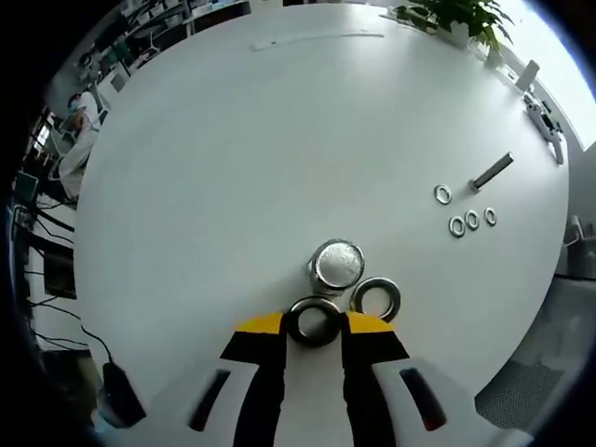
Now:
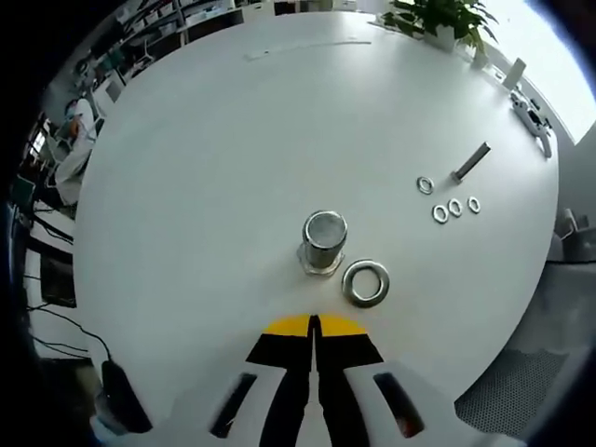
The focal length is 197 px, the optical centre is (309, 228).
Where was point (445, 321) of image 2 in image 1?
[454, 339]
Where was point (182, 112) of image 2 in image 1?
[184, 108]
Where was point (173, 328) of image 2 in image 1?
[173, 338]
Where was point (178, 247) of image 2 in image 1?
[177, 254]
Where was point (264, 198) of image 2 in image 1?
[268, 205]
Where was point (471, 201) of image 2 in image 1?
[488, 212]
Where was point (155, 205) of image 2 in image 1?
[154, 208]
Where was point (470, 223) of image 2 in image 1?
[486, 237]
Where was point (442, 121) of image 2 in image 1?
[459, 124]
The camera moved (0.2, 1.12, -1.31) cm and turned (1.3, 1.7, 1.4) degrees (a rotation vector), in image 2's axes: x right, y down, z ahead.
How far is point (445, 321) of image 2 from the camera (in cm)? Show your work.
Same point in image 1: (454, 339)
Lens distortion: too large to triangulate
Estimated depth ≈ 12.0 cm
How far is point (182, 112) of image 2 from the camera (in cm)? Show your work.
Same point in image 1: (184, 108)
Lens distortion: too large to triangulate
Estimated depth ≈ 20.8 cm
